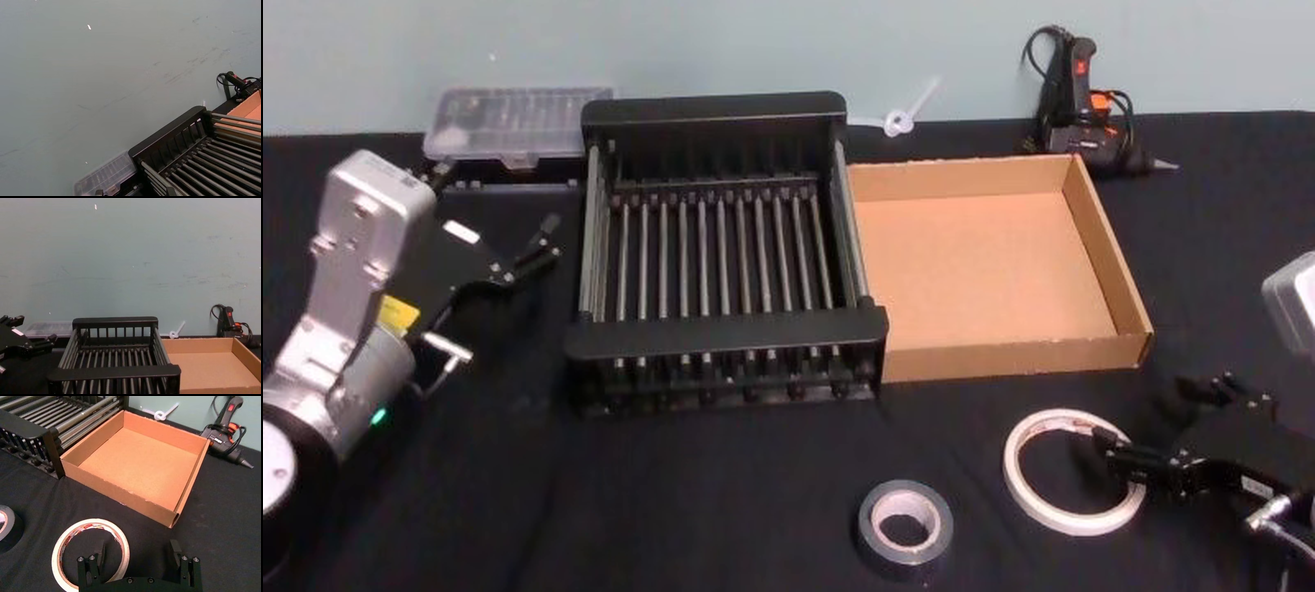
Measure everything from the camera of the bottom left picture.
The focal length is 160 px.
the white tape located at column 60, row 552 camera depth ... 19.4 cm
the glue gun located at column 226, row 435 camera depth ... 31.8 cm
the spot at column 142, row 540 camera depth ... 21.6 cm
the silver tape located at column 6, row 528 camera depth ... 18.8 cm
